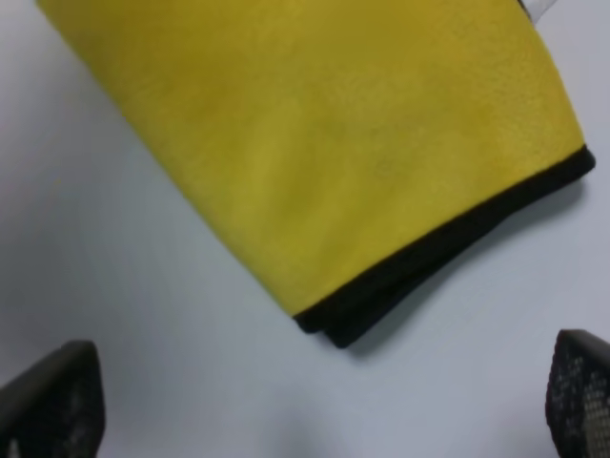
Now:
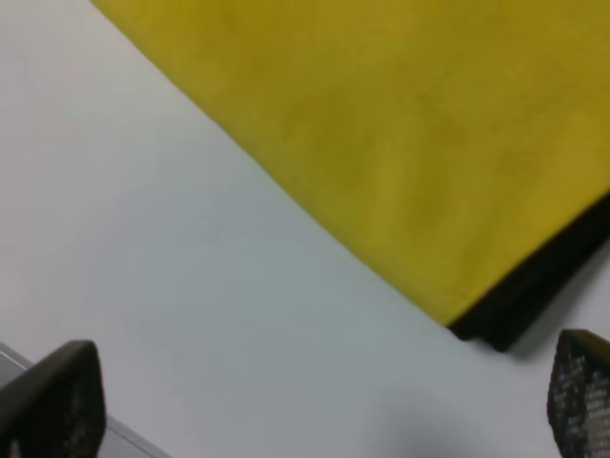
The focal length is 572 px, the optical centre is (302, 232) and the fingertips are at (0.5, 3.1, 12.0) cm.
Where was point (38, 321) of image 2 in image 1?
out of view
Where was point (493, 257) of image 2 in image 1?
[347, 258]
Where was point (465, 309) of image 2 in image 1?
[315, 303]
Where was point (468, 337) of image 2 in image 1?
[313, 330]
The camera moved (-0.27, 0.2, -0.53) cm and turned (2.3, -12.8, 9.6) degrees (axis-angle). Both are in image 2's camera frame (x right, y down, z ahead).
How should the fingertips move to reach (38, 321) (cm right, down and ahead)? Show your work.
Match in image 1: out of view, so can't triangulate
Depth by eye ≈ 28.4 cm
Right of the camera ≈ -12.9 cm
Down from the camera ≈ 4.3 cm
Offset = (right, down, depth) - fingertips = (-12.9, 4.3, 28.4) - (0.5, 3.1, 12.0) = (-13.4, 1.2, 16.4) cm
Would the fingertips close on that exact spot? no
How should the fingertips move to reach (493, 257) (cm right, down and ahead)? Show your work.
Match in image 1: (347, 258)
Lens distortion: small
Corrected for the turn = (347, 258) rotated by (-2.3, 12.8, -9.6) degrees = (486, 263)
Shift in x = 486 - 493 = -7 px, too small to triangulate
Depth by eye ≈ 20.7 cm
Right of the camera = (x - centre x) × depth / focal length = (493 - 302) × 20.7 / 572 = 6.9 cm
Down from the camera = (y - centre y) × depth / focal length = (257 - 232) × 20.7 / 572 = 0.9 cm
Offset = (right, down, depth) - fingertips = (6.9, 0.9, 20.7) - (0.5, 3.1, 12.0) = (6.4, -2.2, 8.7) cm
Would the fingertips close on that exact spot? no
